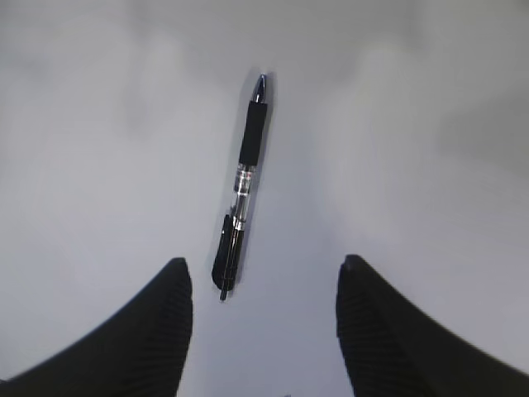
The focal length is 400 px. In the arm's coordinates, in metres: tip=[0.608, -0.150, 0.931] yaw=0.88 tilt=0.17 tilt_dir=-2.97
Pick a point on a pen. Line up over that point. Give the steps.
Pen: at (242, 186)
Spot straight below the gripper: (286, 156)
Offset right in the picture ≈ -0.026 m
Offset up in the picture ≈ -0.017 m
Picture right, in the arm's axes = (cos(yaw), sin(yaw)) = (cos(0.88), sin(0.88)) = (0.637, 0.771)
Picture up, in the arm's axes = (-sin(yaw), cos(yaw)) = (-0.771, 0.637)
Move = offset right × picture right + offset up × picture up = -0.026 × (0.637, 0.771) + (-0.017) × (-0.771, 0.637) = (-0.003, -0.031) m
New position = tip + move = (0.608, -0.150) + (-0.003, -0.031) = (0.605, -0.181) m
Distance to move = √((-0.003)² + (-0.031)²) = 0.031 m
Already lined up (within 0.02 m)? 0.031 ≥ 0.02, so no
